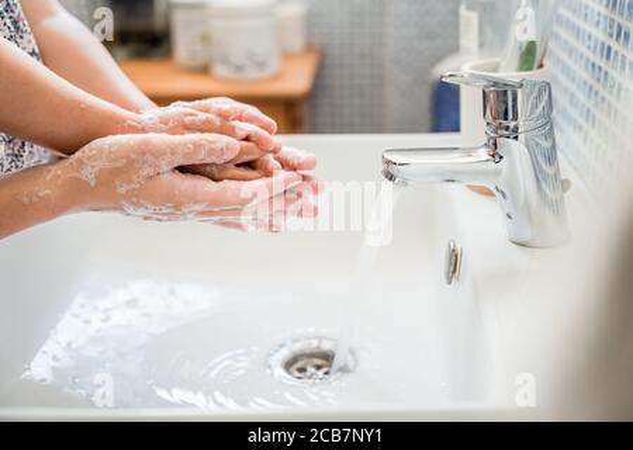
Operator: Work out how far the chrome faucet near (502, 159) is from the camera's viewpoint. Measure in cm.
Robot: approximately 87.7 cm
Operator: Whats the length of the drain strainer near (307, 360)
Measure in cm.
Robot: approximately 6.6 cm
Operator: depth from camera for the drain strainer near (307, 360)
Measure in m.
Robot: approximately 0.962 m
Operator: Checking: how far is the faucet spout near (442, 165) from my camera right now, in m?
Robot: approximately 0.870 m
